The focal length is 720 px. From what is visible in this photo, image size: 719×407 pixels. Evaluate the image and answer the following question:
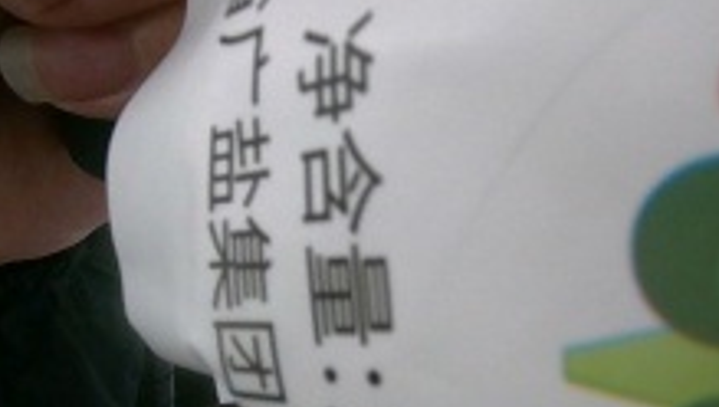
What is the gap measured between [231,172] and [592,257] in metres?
0.04

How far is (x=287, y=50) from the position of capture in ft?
0.25

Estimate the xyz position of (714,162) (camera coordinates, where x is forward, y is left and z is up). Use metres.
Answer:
(0.050, -0.026, 0.003)

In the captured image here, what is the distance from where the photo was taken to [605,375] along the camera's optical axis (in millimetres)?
55

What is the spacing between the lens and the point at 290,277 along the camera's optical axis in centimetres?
7.7

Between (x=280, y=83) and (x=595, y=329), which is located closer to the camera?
(x=595, y=329)

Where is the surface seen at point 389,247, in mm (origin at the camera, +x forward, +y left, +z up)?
(68, -3, -4)

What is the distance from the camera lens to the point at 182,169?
3.54 inches

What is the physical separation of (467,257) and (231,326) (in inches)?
1.37

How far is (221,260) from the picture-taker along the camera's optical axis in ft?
0.28

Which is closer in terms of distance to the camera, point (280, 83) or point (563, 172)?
point (563, 172)

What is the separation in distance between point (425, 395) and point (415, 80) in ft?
0.10

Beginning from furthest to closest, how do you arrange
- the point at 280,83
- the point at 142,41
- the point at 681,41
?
the point at 142,41 > the point at 280,83 > the point at 681,41

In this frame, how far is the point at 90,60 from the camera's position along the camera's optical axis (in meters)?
0.11

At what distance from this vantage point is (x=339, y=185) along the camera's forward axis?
7.1 cm

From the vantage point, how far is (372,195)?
0.07m

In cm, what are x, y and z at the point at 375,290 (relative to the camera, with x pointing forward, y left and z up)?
(6.9, -0.2, -0.9)

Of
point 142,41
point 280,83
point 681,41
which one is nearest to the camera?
point 681,41

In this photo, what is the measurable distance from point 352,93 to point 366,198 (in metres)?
0.01

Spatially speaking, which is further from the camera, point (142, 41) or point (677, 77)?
point (142, 41)

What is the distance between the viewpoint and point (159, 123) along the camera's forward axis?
0.307 ft

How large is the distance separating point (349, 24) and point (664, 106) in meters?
0.03

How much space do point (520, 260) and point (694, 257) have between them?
14mm
